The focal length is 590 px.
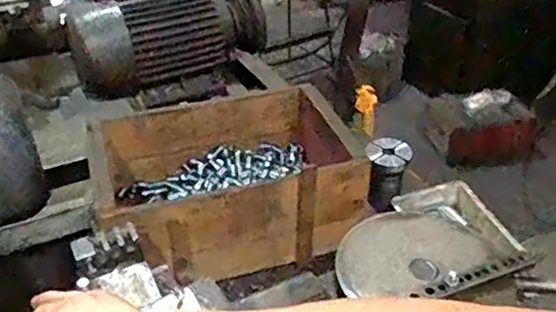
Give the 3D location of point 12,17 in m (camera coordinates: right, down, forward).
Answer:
(-0.521, -0.272, 1.147)

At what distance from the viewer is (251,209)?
74.5 cm

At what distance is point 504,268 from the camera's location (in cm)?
61.9

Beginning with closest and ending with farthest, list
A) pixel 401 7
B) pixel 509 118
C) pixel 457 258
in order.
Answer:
pixel 457 258 < pixel 509 118 < pixel 401 7

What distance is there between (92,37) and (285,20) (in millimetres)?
1999

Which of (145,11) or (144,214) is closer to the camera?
(144,214)

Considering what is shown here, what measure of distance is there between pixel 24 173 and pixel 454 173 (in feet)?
6.710

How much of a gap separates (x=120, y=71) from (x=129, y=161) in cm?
20.7

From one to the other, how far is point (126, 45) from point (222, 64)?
18.9cm

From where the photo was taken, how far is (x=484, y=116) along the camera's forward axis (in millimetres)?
2333

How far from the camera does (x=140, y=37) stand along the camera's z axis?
1.021m

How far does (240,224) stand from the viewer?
761mm

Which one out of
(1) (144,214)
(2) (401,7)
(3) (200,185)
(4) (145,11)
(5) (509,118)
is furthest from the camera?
(2) (401,7)

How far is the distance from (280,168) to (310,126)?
0.300ft

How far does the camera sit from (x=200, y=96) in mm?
1112

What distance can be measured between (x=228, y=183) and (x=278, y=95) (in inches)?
6.88

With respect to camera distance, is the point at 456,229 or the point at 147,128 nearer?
the point at 456,229

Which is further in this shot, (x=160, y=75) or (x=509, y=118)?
(x=509, y=118)

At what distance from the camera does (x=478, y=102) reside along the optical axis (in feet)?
7.504

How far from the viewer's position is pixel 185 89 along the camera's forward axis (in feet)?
3.598

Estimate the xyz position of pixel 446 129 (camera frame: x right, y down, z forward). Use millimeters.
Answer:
(684, -107, 2382)

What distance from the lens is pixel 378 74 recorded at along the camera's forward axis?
2.745m

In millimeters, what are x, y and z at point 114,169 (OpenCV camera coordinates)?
(-254, 21, 913)
